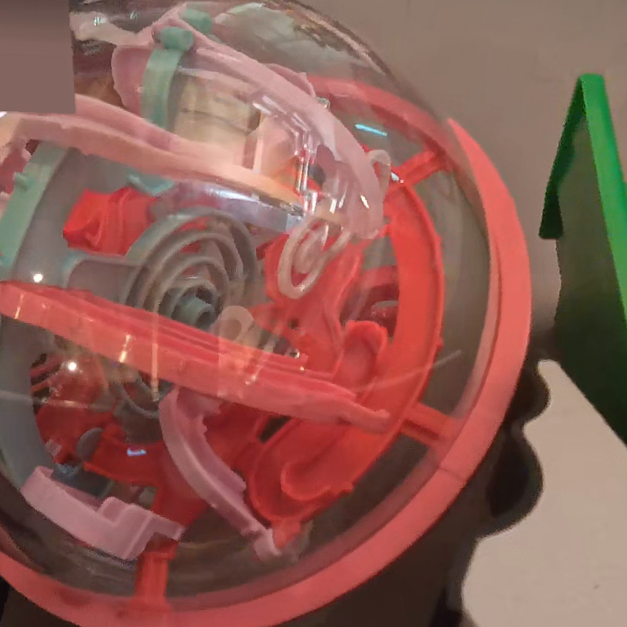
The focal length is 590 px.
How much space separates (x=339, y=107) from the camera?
0.128 metres

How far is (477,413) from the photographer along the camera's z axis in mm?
120

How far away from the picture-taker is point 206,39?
0.411 ft

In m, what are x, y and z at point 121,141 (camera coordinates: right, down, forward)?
(-0.038, -0.033, 0.113)

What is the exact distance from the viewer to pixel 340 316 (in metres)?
0.117

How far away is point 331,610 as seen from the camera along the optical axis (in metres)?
0.189

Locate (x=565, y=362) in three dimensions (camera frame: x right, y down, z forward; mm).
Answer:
(83, 19, 223)

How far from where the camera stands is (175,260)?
0.364 ft

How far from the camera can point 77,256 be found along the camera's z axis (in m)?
0.108

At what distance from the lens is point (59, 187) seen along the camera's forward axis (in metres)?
0.111

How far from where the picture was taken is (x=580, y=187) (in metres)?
0.171
